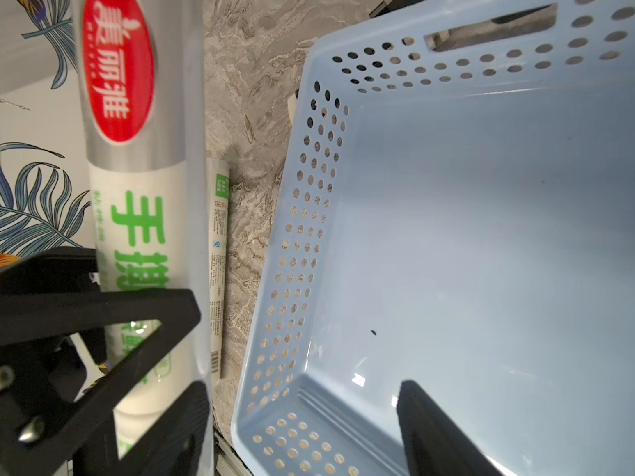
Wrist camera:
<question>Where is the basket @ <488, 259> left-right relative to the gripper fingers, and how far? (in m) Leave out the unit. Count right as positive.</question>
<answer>+0.133</answer>
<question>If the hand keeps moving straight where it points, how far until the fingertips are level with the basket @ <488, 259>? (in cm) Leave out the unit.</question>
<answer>11.6</answer>
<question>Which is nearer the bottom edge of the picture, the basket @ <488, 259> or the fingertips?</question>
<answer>the fingertips</answer>
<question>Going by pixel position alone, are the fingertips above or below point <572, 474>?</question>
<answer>above</answer>
